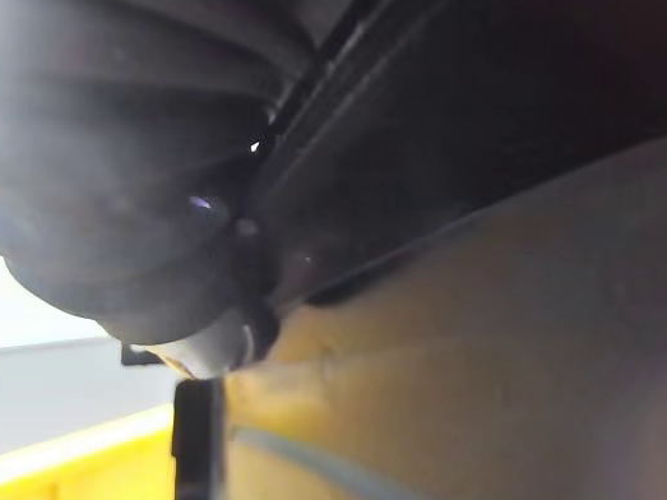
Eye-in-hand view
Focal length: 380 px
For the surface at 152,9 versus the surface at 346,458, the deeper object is the surface at 346,458.
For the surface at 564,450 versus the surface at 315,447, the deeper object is the surface at 315,447.
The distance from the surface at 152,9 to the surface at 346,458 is 107 millimeters.
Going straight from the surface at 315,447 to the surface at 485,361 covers 61 millimeters.
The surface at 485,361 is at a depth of 73 millimeters.
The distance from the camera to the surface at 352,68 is 76 millimeters.
